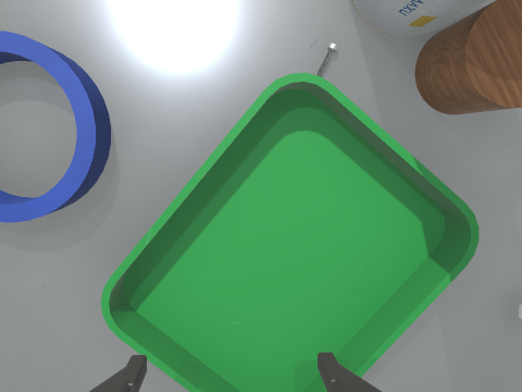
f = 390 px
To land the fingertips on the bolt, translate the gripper 0.052 m right, 0.135 m up and 0.067 m forward.
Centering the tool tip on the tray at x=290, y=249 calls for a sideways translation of 0.034 m right.
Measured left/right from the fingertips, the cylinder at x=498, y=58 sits 0.115 m right.
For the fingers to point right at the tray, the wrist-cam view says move up.
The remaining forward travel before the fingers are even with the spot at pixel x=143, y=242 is 0.049 m.
